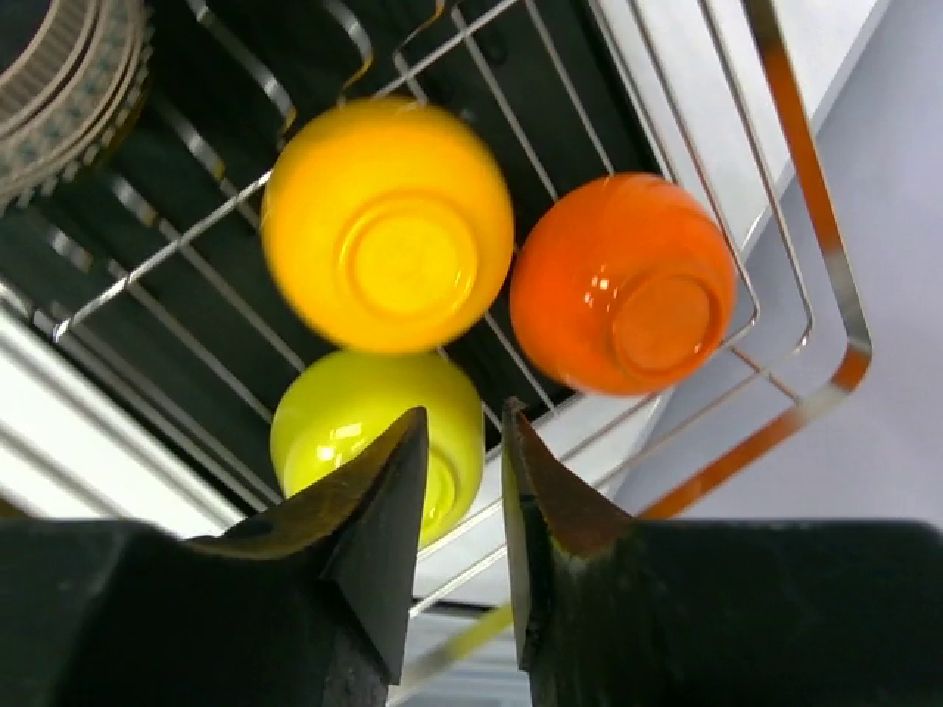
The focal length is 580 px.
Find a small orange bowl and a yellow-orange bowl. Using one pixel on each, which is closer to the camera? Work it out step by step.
Small orange bowl: at (624, 280), depth: about 24.9 cm
Yellow-orange bowl: at (388, 220), depth: about 20.9 cm
Depths: 20.9 < 24.9
Closer to the camera: yellow-orange bowl
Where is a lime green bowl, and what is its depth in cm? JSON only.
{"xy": [339, 405], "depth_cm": 26.2}
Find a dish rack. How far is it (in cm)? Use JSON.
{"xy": [123, 286], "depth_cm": 27.6}
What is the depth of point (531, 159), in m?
0.303
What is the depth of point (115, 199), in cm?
26.4
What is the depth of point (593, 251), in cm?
25.4
